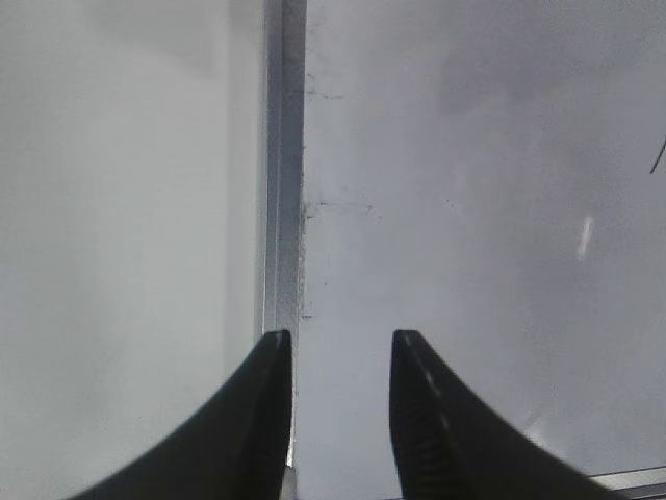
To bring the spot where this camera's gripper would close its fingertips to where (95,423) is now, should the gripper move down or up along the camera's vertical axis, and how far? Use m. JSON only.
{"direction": "down", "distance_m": 0.049}

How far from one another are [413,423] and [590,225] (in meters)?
0.22

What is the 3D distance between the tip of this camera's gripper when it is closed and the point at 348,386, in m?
0.14

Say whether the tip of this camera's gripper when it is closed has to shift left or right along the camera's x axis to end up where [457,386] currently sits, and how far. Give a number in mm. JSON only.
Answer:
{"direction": "right", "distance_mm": 19}

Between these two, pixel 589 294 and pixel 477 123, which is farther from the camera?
pixel 589 294

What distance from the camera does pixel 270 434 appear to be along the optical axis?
87 millimetres

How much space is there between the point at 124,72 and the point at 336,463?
0.676 ft

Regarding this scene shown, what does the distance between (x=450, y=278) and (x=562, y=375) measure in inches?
3.54

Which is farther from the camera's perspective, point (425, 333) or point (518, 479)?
point (425, 333)

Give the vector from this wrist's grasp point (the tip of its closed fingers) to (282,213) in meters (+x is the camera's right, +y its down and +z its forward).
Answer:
(-0.026, -0.044, 0.114)

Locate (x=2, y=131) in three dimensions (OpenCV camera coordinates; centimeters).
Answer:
(-13.4, -4.1, 20.9)

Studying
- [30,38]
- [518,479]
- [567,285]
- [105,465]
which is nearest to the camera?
[518,479]

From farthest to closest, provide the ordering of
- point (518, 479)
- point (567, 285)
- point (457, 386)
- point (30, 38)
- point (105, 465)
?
point (567, 285), point (105, 465), point (30, 38), point (457, 386), point (518, 479)

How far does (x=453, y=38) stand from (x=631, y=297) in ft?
0.57

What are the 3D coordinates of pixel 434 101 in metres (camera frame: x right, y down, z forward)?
(0.049, -0.063, 0.247)

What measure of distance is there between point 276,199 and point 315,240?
2.7 cm

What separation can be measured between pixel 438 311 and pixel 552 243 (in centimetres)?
7.2

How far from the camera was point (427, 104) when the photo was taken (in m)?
0.25

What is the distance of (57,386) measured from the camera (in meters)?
0.22

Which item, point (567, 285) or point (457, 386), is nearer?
point (457, 386)

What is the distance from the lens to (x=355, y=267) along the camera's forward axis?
9.68 inches

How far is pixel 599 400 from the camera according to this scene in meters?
0.29

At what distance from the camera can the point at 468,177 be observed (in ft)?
0.84

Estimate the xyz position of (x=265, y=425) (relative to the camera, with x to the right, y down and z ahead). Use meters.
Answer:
(-0.011, 0.031, 0.083)

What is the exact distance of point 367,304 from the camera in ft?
0.82

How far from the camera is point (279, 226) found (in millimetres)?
234

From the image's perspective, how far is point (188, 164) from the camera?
0.750 feet
